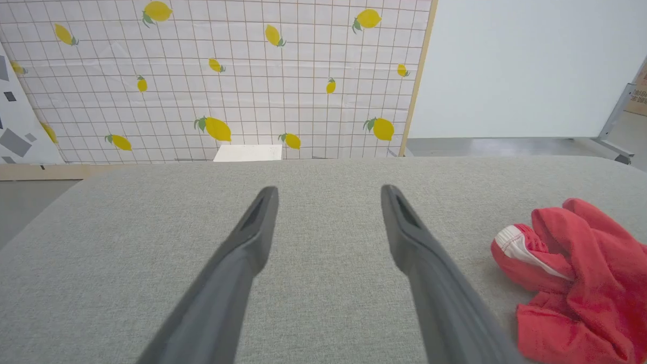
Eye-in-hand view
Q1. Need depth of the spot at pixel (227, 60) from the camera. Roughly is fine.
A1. about 77 centimeters

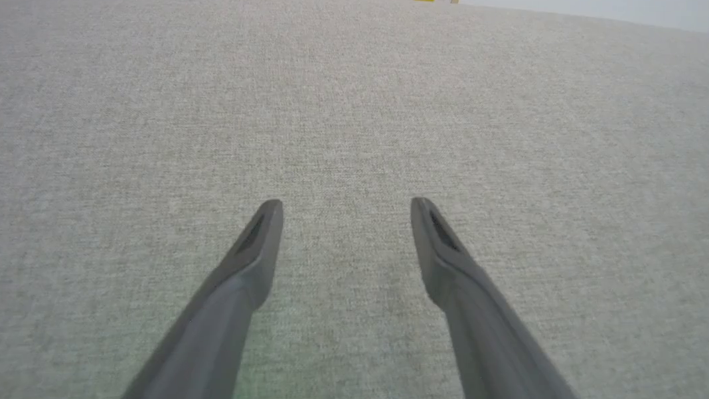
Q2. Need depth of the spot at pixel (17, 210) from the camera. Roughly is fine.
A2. about 11 centimeters

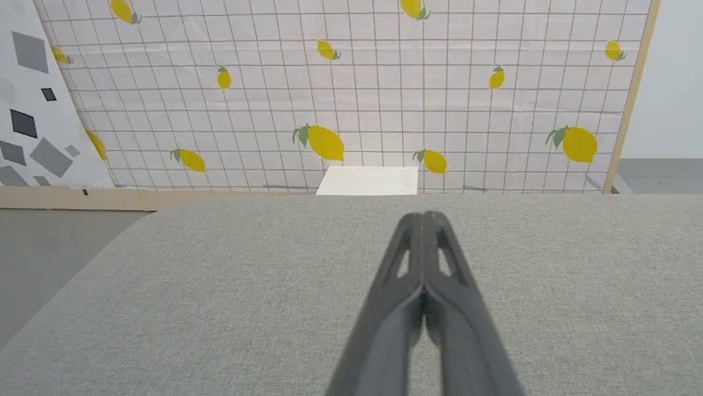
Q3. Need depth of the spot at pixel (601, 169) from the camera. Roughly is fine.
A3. about 88 centimeters

